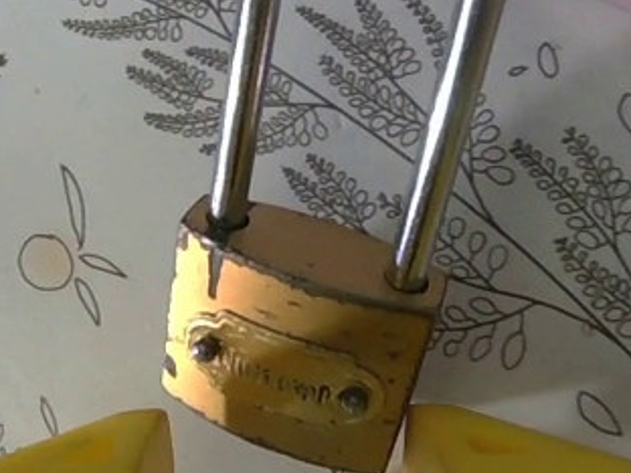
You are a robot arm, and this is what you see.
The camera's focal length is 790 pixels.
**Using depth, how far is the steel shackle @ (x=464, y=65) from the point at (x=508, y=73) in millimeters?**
33

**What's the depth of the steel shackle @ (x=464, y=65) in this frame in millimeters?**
71

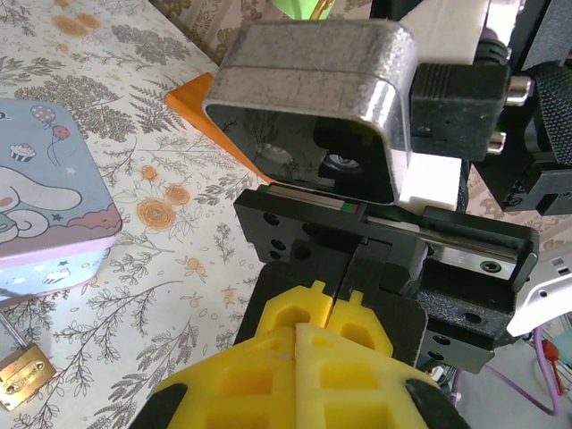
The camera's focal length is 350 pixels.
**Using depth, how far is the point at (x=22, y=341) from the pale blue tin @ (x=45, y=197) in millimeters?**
100

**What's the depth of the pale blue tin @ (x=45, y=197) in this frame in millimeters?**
223

